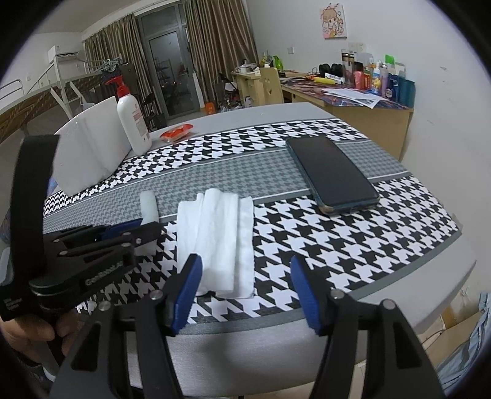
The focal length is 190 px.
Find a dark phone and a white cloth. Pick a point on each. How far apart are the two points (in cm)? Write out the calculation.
Dark phone: at (340, 189), depth ~ 18.5 cm
White cloth: at (215, 225), depth ~ 17.1 cm
Offset across the image ~ 13.4 cm
Depth offset = 18.5 - 17.1 = 1.4 cm
Total distance = sqrt(offset across the image**2 + depth offset**2) = sqrt(13.4**2 + 1.4**2) = 13.5 cm
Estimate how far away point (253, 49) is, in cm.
261.4
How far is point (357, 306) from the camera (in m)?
0.063
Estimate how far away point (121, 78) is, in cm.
26.1
